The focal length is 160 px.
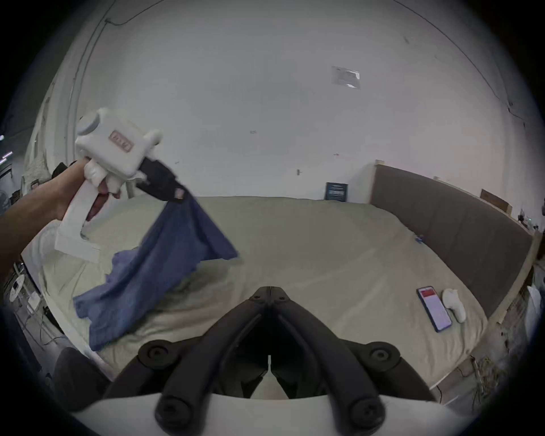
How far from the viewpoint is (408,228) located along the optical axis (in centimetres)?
62.9

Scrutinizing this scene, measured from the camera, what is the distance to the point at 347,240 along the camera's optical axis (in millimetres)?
592

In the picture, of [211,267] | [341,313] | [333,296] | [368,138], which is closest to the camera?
[341,313]

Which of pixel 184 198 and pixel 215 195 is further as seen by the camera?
pixel 215 195

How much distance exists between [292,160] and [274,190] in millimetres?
256

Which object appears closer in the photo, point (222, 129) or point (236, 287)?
point (236, 287)

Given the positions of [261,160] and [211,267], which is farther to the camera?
[261,160]

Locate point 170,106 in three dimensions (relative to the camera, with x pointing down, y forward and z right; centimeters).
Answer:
(-92.6, 93.9, -84.1)

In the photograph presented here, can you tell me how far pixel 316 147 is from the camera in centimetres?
105.5

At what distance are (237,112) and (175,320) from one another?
1214 mm

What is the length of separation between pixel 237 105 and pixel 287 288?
117.5 centimetres

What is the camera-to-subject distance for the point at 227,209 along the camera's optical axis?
0.881 m

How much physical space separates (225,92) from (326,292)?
132.8 centimetres

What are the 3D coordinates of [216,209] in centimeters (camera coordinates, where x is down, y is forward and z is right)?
(-5.0, 88.5, -32.2)

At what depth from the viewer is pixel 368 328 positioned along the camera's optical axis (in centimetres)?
26.6

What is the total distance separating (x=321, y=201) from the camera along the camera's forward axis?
3.555ft

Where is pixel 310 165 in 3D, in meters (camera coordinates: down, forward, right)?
(-0.381, 1.110, 0.278)

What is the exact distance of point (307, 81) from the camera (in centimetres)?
85.6

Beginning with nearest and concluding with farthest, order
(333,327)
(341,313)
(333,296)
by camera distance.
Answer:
(333,327) → (341,313) → (333,296)

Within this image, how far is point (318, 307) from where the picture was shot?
33.2 centimetres

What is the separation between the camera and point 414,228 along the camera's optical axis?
58.3cm

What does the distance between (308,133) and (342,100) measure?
0.382m

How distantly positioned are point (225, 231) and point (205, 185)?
0.720 metres
